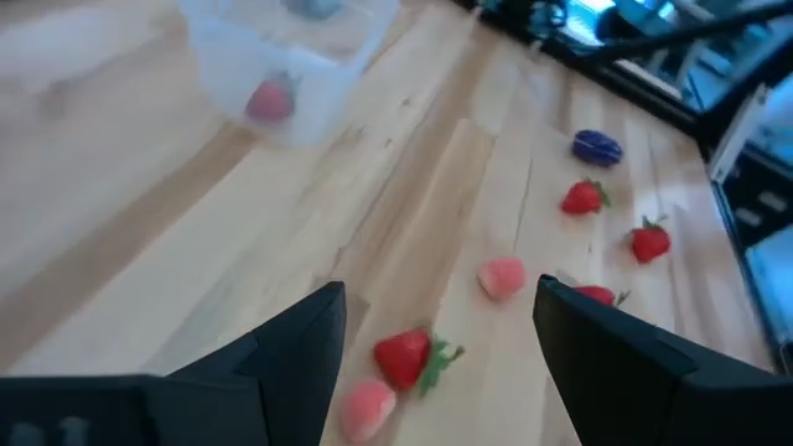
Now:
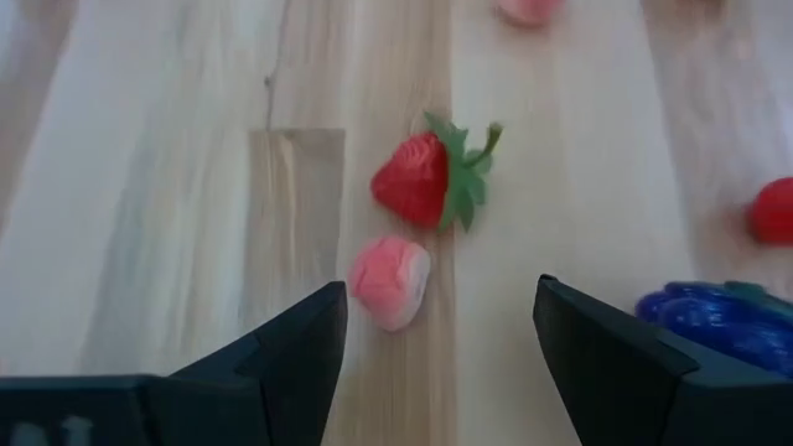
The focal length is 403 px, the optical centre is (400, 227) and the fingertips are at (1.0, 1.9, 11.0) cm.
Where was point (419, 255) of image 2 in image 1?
[393, 401]
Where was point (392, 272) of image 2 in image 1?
[378, 401]
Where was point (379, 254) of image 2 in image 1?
[373, 387]
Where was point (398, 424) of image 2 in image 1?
out of view
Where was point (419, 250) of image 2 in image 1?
[393, 397]
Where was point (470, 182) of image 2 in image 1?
[435, 372]
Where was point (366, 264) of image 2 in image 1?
[359, 392]
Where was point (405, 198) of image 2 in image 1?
[397, 364]
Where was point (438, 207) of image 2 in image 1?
[413, 378]
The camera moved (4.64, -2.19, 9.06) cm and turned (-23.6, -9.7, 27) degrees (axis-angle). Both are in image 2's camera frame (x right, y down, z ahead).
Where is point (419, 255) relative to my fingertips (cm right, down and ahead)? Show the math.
Match in image 1: (393, 401)
Lens distortion: small
Without the rotation = (393, 401) rotated by (23.6, 9.7, -27) degrees = (496, 202)
Disparity in x = 496 - 419 = 77 px
Pixels from centre = 496 - 400 = 96 px
Depth = (focal length · move right - pixels from centre · move ahead) / disparity = (403 · 4.64 - 96 · 9.06) / 77 = (1869.92 - 869.76) / 77 = 1000.16 / 77 = 13.0 cm
Right of the camera = (x - centre x) · depth / focal length = (419 - 400) · 13.0 / 403 = 0.6 cm
Down from the camera = (y - centre y) · depth / focal length = (255 - 227) · 13.0 / 403 = 0.9 cm
Offset = (right, down, depth) - fingertips = (0.6, 0.9, 13.0) - (1.0, 1.9, 11.0) = (-0.4, -1.0, 2.0) cm
Between the fingers? no
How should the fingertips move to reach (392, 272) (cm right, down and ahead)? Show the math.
Match in image 1: (378, 401)
Lens distortion: small
Without the rotation = (378, 401) rotated by (23.6, 9.7, -27) degrees = (483, 208)
Disparity in x = 483 - 392 = 91 px
Pixels from centre = 483 - 400 = 83 px
Depth = (focal length · move right - pixels from centre · move ahead) / disparity = (403 · 4.64 - 83 · 9.06) / 91 = (1869.92 - 751.98) / 91 = 1117.94 / 91 = 12.3 cm
Right of the camera = (x - centre x) · depth / focal length = (392 - 400) · 12.3 / 403 = -0.2 cm
Down from the camera = (y - centre y) · depth / focal length = (272 - 227) · 12.3 / 403 = 1.4 cm
Offset = (right, down, depth) - fingertips = (-0.2, 1.4, 12.3) - (1.0, 1.9, 11.0) = (-1.2, -0.5, 1.3) cm
Between the fingers? maybe
